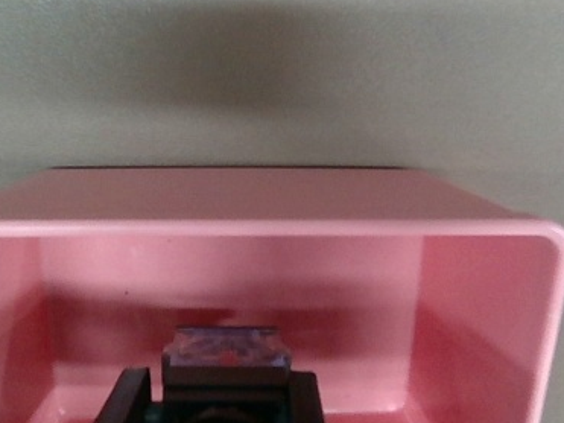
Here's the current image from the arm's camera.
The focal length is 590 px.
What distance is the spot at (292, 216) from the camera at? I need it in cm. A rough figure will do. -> 13 centimeters
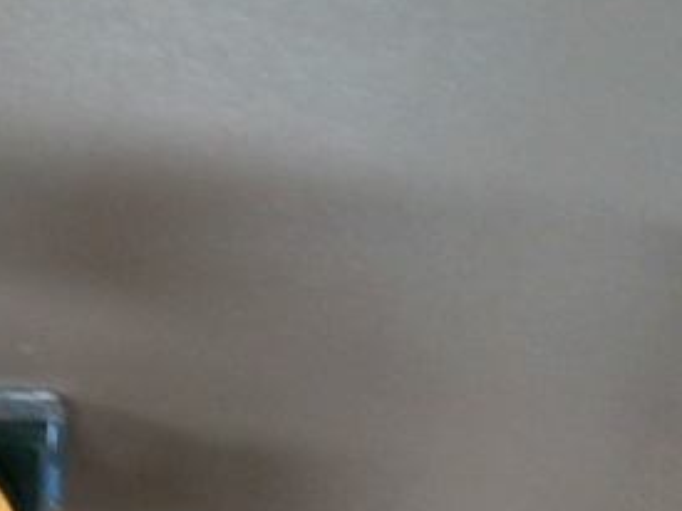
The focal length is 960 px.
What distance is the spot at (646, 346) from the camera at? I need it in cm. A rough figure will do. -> 30 centimeters
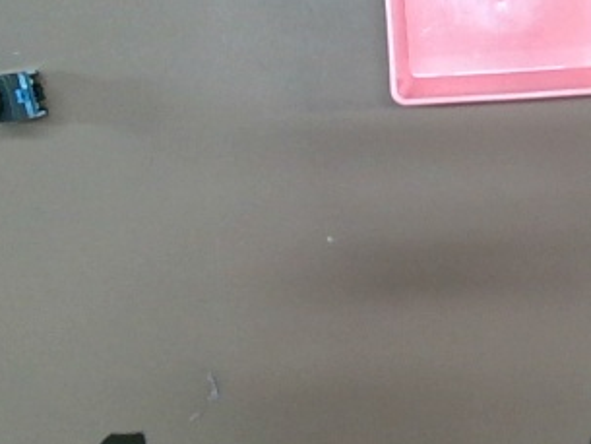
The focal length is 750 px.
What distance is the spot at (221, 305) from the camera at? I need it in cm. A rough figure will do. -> 54 centimeters
